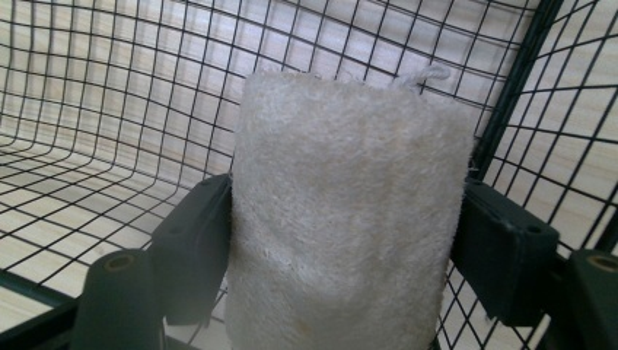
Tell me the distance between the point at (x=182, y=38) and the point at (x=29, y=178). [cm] 13.2
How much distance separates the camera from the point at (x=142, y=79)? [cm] 16.2
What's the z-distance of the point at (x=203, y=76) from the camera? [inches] 6.1
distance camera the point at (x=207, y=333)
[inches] 7.4
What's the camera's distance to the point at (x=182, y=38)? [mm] 153
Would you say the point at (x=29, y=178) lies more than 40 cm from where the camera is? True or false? false
